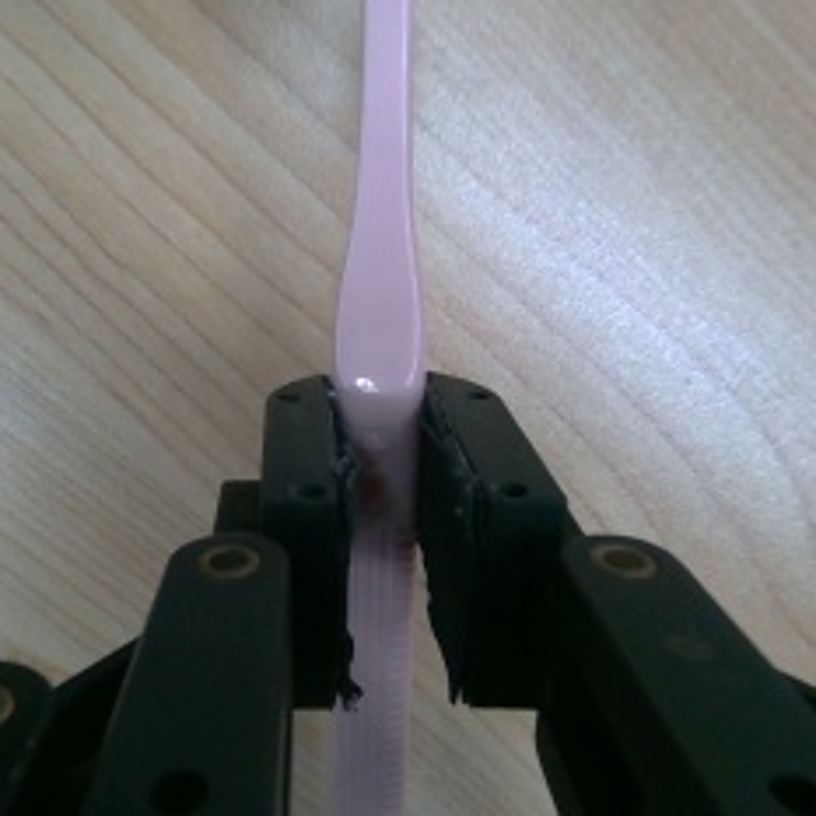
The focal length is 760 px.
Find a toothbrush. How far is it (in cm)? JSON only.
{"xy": [379, 320], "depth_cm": 9.4}
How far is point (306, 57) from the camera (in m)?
0.140
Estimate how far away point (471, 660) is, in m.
0.078
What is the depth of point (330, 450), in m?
0.083
